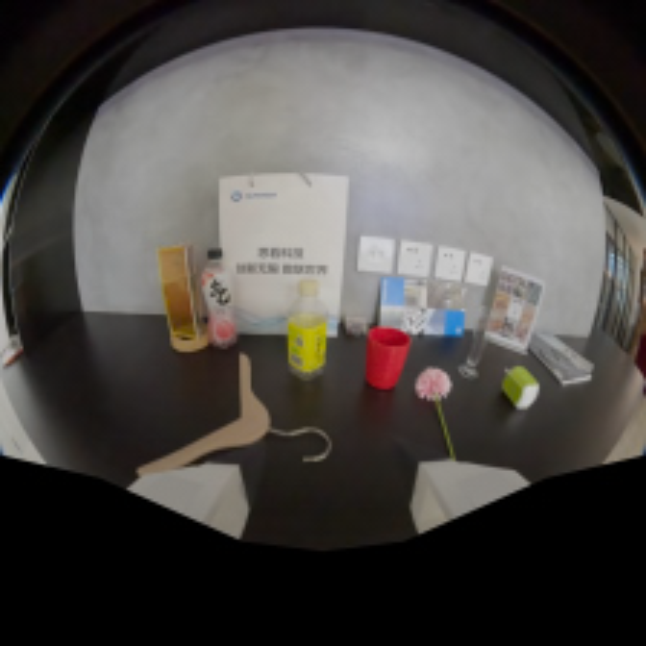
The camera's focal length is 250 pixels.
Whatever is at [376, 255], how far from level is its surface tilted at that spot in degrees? 89
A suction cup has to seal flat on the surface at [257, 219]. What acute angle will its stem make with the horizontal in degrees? 4
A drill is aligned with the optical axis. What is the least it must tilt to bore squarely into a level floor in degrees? 65
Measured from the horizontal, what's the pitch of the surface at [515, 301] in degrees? 86
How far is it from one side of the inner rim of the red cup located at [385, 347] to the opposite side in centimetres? 6.0
